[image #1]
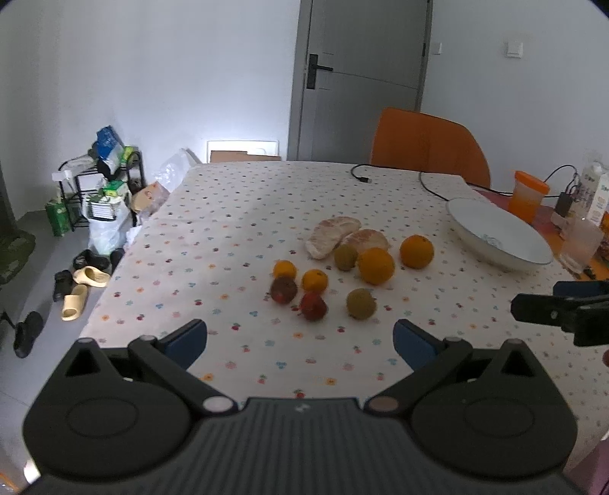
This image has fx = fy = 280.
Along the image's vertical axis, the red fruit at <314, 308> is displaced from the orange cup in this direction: down.
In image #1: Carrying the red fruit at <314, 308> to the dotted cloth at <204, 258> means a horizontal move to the left in the frame.
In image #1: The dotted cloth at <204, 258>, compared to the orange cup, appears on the left side in the image.
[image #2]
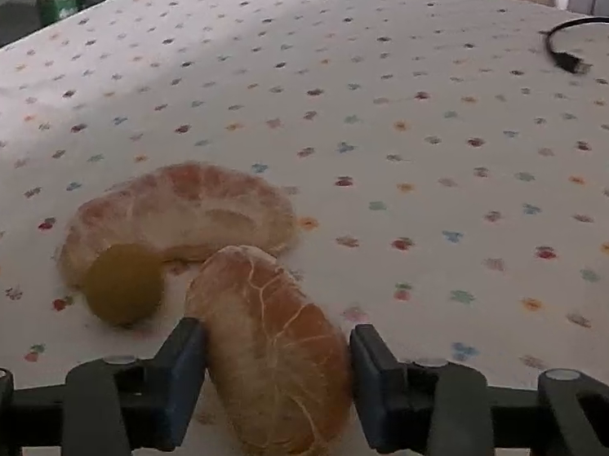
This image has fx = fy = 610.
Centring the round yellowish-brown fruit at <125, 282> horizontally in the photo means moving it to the right.
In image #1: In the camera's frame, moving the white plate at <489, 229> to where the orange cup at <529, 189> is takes 19.1 cm right, 10.5 cm up and 6.1 cm forward.
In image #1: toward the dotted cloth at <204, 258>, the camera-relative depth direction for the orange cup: closer
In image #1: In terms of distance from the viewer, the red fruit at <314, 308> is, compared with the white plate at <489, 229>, closer.
